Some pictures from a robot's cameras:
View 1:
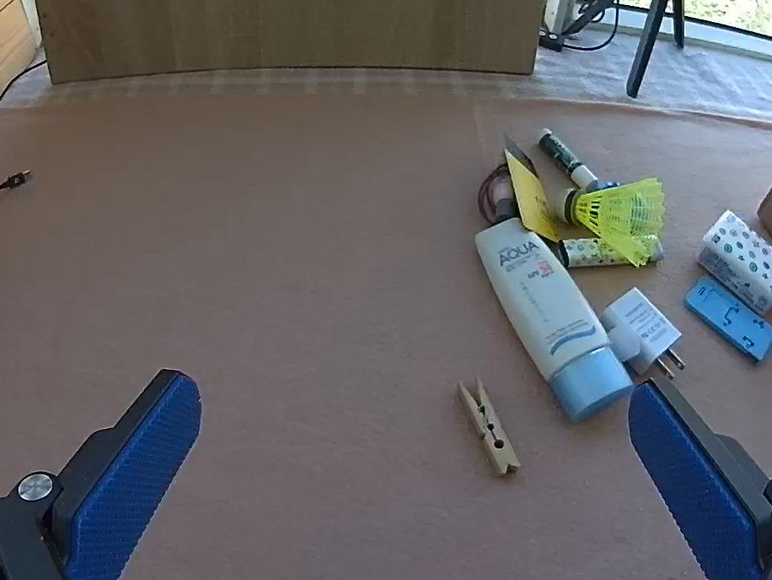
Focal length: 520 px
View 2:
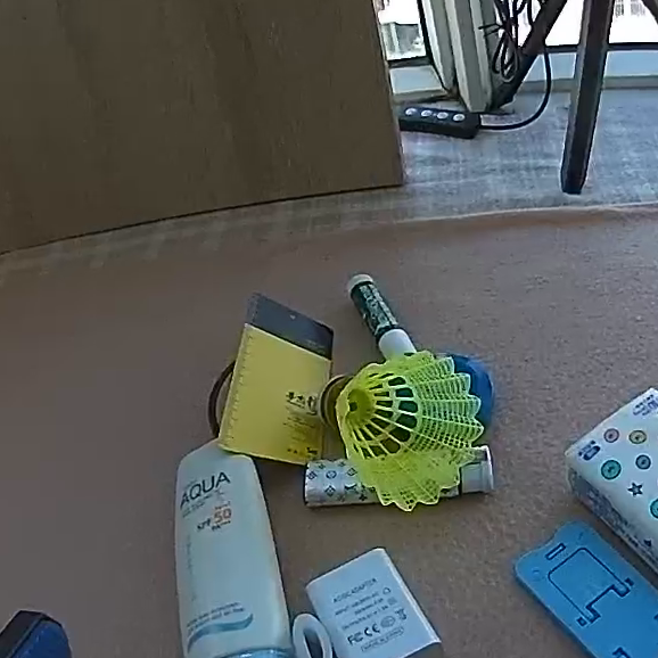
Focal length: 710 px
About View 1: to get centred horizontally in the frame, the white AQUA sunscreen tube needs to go left.
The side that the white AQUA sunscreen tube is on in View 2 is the left.
